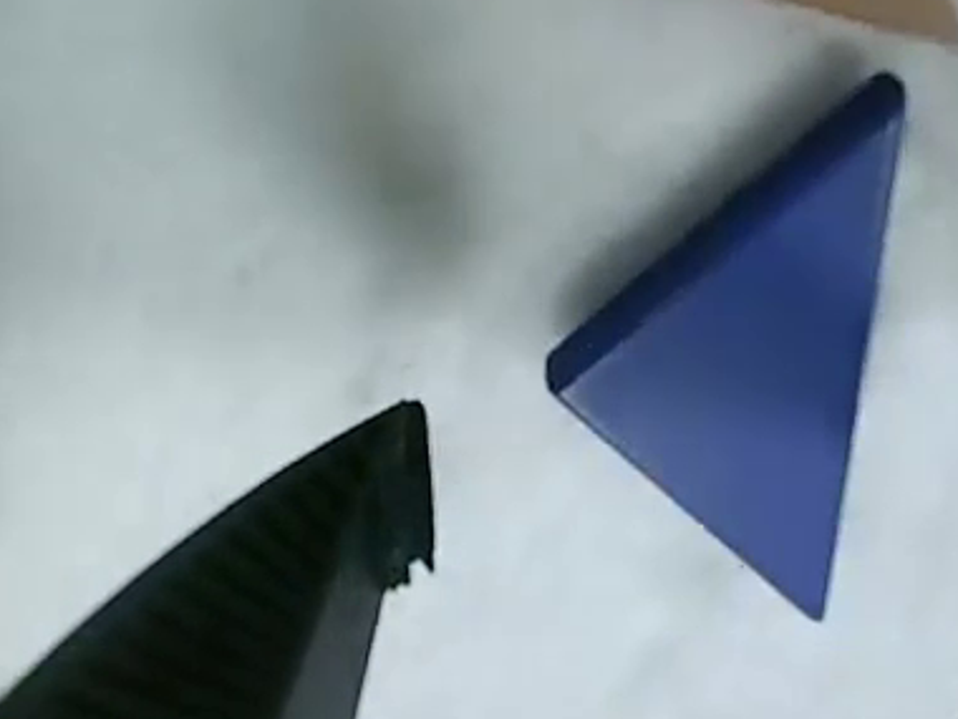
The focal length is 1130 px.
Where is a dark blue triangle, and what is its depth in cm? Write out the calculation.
Position in the image: (722, 364)
Edge pixels: (606, 305), (864, 348)
Size in the image = sqrt((864 - 606)**2 + (348 - 305)**2) = 262 px
True size ~ 3.0 cm
Depth = focal length * true size / size in the image = 1130 * 3.0 / 262 = 12.9 cm
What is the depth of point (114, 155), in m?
0.127
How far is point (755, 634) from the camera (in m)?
0.155
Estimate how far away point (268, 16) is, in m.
0.120
